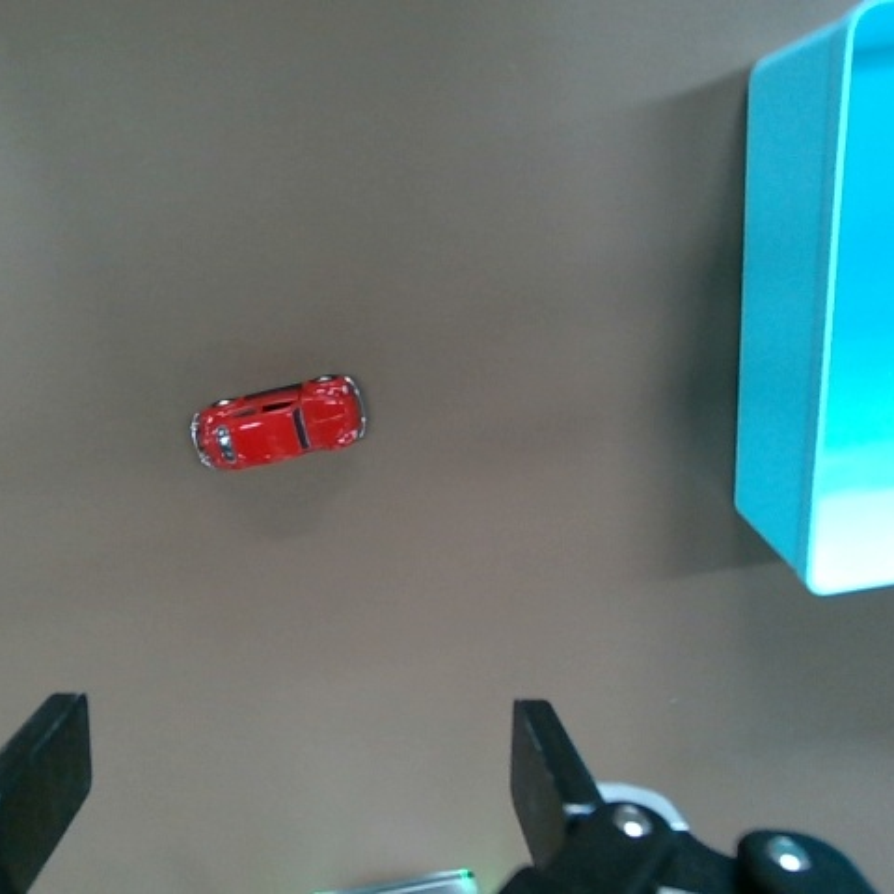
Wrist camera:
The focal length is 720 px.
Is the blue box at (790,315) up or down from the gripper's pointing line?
The gripper should go up.
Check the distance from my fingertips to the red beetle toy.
I estimate 29.7 cm.
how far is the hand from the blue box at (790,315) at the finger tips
It measures 38.4 cm.
